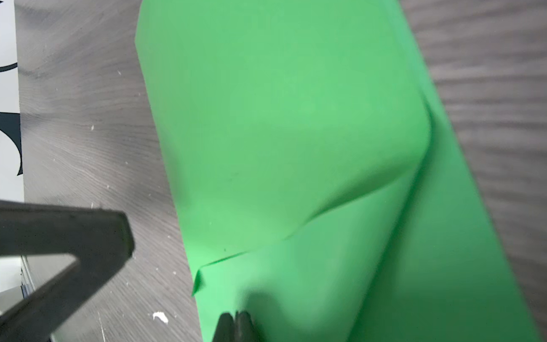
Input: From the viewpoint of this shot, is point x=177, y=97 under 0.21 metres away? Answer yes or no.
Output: Yes.
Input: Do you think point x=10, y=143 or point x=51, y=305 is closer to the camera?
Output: Point x=51, y=305.
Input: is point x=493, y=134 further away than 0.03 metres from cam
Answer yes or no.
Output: Yes.
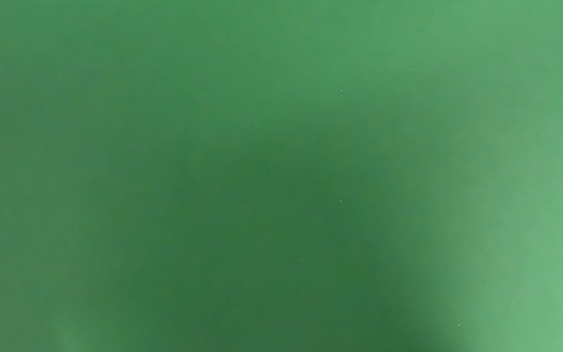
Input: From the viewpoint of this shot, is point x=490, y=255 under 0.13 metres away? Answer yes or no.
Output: Yes.
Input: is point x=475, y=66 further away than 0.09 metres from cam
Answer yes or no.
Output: No.
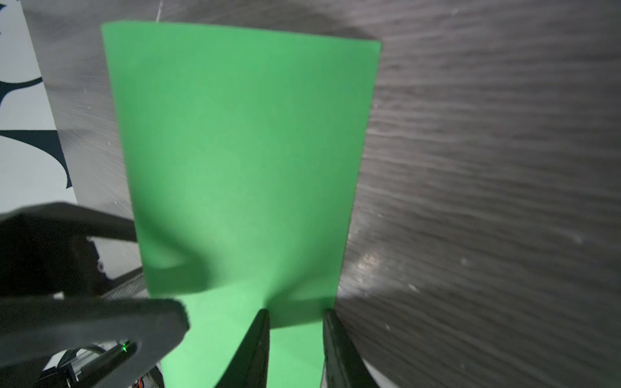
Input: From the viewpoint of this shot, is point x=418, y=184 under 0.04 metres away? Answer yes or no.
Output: No.
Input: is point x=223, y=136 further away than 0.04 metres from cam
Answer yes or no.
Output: Yes.
